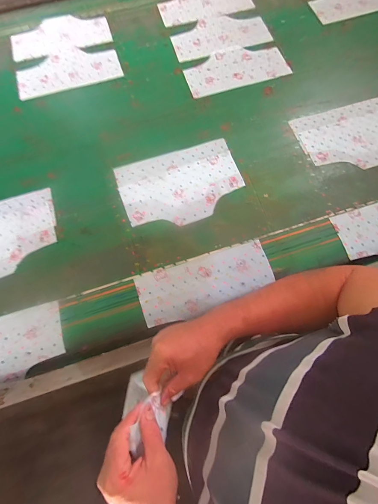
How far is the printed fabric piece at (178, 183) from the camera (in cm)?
72.4
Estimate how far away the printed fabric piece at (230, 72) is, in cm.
85.2
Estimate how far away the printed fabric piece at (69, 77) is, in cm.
87.4
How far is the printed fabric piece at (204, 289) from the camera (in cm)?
64.0
